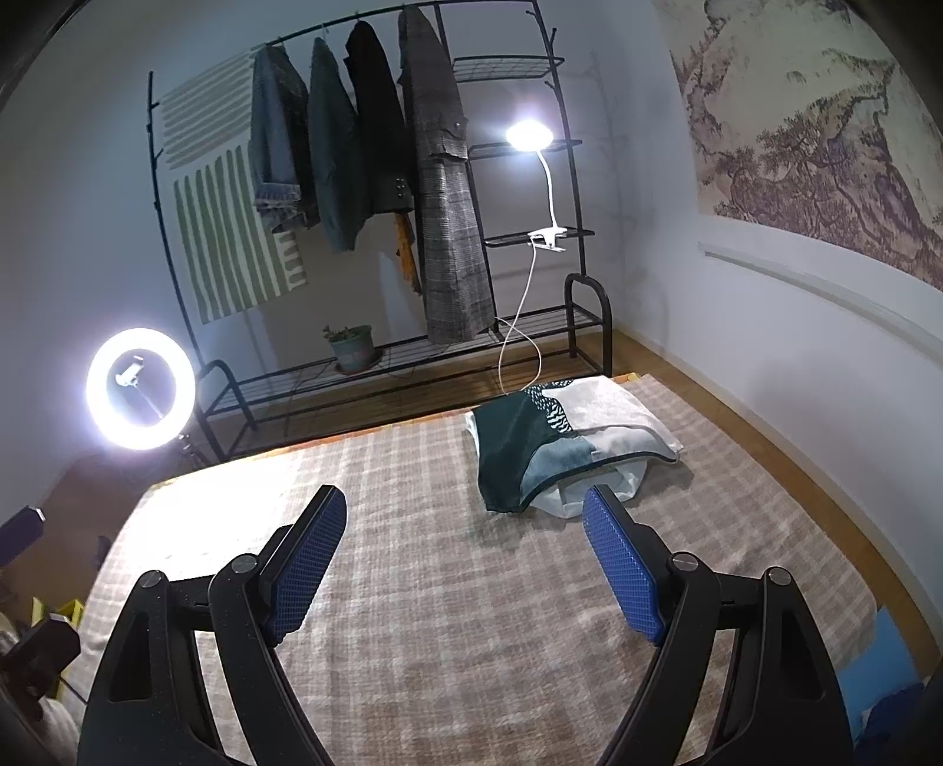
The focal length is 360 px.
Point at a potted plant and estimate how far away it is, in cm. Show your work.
Pixel: (352, 344)
Edges: (346, 327), (356, 371)
Size in the image = √((356 - 346)² + (371 - 327)²) = 45 px
Actual size ≈ 14.2 cm
Depth = focal length × actual size / size in the image = 360 × 14.2 / 45 = 113.6 cm
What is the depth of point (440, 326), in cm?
90.6
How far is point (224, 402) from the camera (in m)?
1.367
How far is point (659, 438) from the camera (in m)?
0.421
